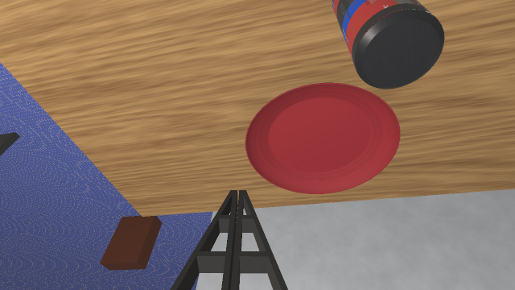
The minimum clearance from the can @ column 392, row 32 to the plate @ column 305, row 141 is 6.0 cm.
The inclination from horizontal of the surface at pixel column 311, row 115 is 0°.
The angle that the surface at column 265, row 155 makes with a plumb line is 67°.
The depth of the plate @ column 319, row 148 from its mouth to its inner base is 1.9 cm.
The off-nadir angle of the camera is 44°.
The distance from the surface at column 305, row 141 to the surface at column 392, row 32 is 24.8 cm.
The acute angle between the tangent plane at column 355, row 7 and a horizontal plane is 90°.
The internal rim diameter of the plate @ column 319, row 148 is 20.6 cm.
